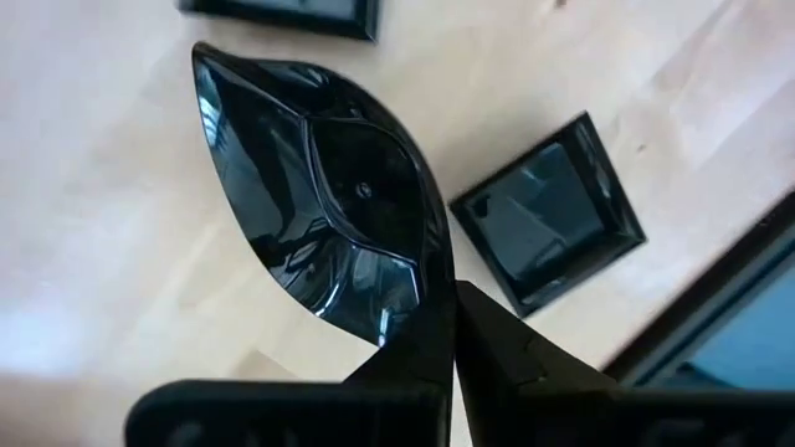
To move the wavy plate near x=331, y=198 onto the spot where the square plate near x=545, y=212 is, which way and how far in camera left/right, up/down and forward/back? In inches, please. Count right and down and forward as positive. Answer in JSON. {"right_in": 3.2, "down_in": 0.1, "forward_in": 2.0}
Is the square plate near x=545, y=212 less than 1.3 inches wide from edge to edge? Answer in JSON. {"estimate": false}
